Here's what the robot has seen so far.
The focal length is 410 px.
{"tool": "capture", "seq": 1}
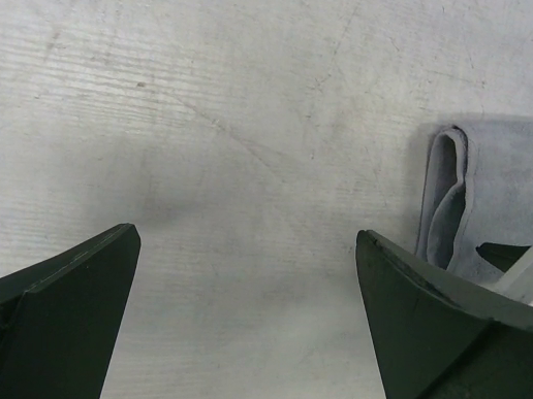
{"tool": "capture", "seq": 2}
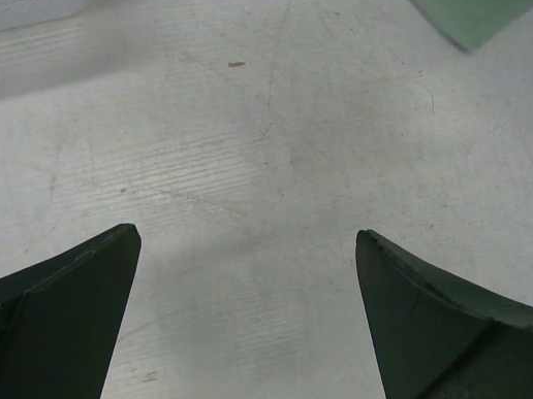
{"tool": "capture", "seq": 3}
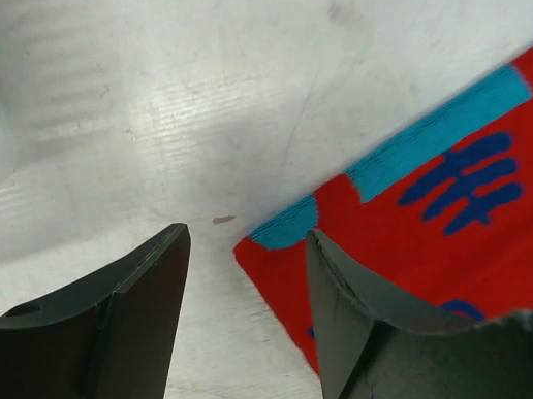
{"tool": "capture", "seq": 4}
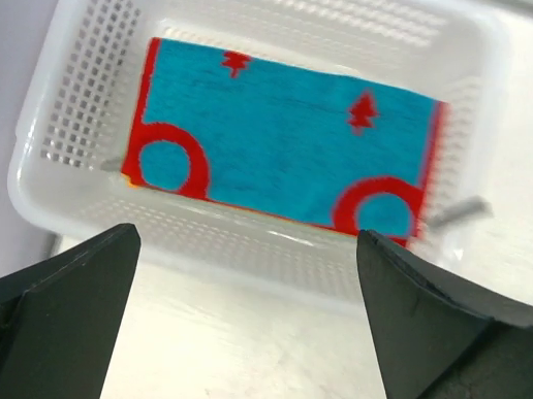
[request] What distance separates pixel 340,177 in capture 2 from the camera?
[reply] 308 millimetres
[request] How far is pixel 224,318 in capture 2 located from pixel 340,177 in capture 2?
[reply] 134 millimetres
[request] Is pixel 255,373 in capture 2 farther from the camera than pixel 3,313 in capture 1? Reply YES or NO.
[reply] YES
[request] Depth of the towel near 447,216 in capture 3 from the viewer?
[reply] 236 millimetres
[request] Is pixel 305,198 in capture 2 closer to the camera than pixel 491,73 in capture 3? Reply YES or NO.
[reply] NO
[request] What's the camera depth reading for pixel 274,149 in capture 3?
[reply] 223 millimetres
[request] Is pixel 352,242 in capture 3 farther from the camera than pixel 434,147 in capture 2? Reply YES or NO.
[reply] NO
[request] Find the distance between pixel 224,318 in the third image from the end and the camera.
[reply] 290 millimetres
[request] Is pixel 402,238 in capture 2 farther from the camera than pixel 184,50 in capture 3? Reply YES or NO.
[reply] YES
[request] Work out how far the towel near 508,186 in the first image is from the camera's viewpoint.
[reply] 304 millimetres
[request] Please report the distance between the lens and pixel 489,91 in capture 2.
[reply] 331 millimetres
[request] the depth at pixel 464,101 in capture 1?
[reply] 297 millimetres
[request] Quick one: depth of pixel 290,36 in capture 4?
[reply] 410 millimetres
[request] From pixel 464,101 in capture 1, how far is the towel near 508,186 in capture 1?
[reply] 71 millimetres
